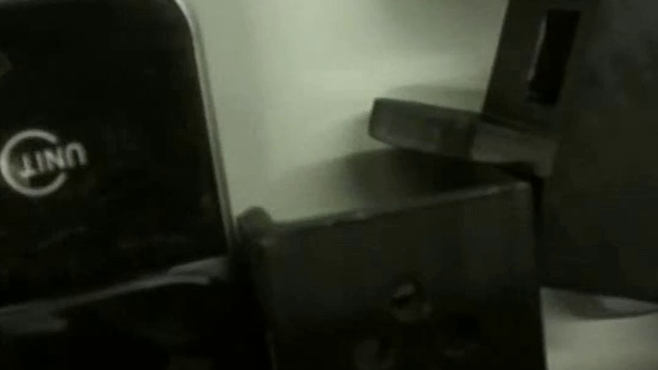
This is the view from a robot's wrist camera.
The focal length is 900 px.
How far off is the scale at (17, 224) from whoever took this picture? -> approx. 5.5 inches
For this photo, is the surface at (582, 161) or the surface at (390, 75) closer to the camera? -> the surface at (582, 161)
Looking at this photo, is the surface at (203, 102) or the surface at (372, 81) farther from where the picture was taken? -> the surface at (372, 81)
Is the surface at (424, 160) out past 5 inches from the camera? -> yes
Taking depth into account, what's the distance between the scale at (17, 224) and the surface at (320, 119)? -> approx. 2.6 inches
